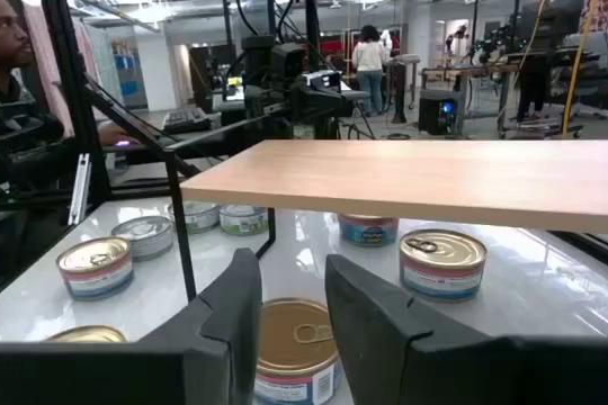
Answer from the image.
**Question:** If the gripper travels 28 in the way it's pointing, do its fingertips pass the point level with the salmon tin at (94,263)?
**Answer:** Yes

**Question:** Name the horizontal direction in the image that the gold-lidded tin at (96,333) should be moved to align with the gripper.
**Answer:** Right

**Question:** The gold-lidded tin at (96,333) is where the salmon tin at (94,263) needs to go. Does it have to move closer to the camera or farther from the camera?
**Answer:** Closer

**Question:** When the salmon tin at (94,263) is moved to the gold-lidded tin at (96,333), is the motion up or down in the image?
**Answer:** Down

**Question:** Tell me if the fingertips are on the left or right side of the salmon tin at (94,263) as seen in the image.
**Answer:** Right

